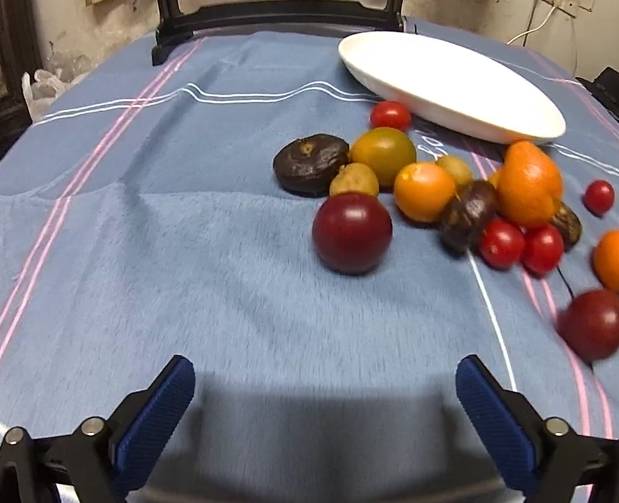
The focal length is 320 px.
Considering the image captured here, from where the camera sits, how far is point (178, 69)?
1.071 feet

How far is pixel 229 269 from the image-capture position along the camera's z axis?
158 mm

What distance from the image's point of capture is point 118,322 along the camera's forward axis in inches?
5.40

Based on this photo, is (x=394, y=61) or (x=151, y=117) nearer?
(x=151, y=117)

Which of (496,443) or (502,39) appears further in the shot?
(502,39)

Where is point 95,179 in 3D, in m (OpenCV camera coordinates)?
(-0.162, -0.057, 0.201)

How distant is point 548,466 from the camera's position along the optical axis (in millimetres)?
45

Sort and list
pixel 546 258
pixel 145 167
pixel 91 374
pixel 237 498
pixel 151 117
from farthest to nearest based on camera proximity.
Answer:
pixel 151 117, pixel 145 167, pixel 546 258, pixel 91 374, pixel 237 498

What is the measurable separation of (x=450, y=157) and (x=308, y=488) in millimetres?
204

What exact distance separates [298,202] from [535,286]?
0.503 ft

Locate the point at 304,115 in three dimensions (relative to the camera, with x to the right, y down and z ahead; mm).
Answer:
(-5, -110, 243)

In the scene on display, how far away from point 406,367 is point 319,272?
0.062 m

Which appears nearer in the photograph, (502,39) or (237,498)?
(237,498)

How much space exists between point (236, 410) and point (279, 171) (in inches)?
5.24

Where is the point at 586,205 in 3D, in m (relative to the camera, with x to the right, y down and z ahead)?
(0.248, -0.047, 0.208)

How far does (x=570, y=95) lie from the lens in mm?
385

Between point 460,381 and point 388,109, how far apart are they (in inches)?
7.80

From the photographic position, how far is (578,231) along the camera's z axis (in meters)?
0.165

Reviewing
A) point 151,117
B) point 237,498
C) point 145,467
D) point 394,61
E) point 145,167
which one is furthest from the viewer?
point 394,61

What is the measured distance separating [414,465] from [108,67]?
56.9cm

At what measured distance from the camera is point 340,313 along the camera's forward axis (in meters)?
0.145

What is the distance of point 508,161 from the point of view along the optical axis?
0.146m

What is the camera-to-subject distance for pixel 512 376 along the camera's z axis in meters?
0.124
